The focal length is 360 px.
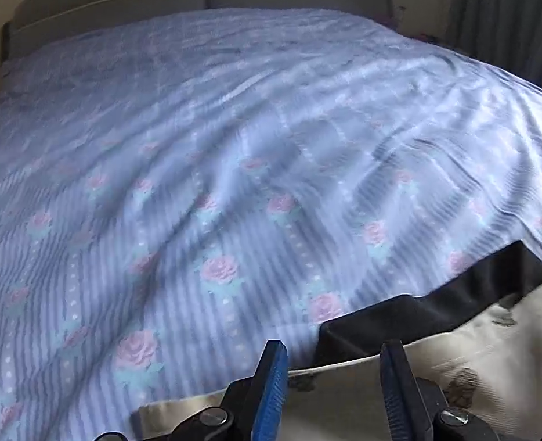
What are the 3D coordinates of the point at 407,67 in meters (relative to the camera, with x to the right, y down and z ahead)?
(0.293, -0.357, 0.717)

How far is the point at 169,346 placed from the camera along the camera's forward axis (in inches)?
6.27

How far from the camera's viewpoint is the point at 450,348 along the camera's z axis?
135 mm

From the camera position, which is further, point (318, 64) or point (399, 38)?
point (399, 38)

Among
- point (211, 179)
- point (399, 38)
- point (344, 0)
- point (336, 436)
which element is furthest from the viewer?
point (344, 0)

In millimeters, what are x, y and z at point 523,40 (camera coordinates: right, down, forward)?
(1271, -1023, 1373)

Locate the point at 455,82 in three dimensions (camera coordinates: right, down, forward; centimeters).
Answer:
(37.9, -30.9, 65.1)

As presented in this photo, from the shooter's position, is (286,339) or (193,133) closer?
(286,339)

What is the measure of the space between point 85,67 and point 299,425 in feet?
3.519

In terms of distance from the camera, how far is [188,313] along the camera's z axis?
17.5cm

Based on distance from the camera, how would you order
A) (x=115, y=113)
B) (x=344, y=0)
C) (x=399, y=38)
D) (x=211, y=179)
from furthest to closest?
1. (x=344, y=0)
2. (x=399, y=38)
3. (x=115, y=113)
4. (x=211, y=179)

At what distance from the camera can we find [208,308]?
17.9 centimetres

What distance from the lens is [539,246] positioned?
0.215 metres

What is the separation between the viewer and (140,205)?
0.887ft

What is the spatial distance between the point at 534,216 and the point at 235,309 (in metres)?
0.251

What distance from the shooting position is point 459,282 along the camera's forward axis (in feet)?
0.635

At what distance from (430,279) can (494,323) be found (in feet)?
0.174

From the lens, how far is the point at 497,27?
1488 mm

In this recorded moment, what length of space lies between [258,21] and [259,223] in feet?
3.467

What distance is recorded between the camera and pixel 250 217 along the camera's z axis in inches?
9.39

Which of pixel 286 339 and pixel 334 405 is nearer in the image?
pixel 334 405

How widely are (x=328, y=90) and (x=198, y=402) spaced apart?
0.451m

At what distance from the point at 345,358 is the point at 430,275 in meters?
0.094
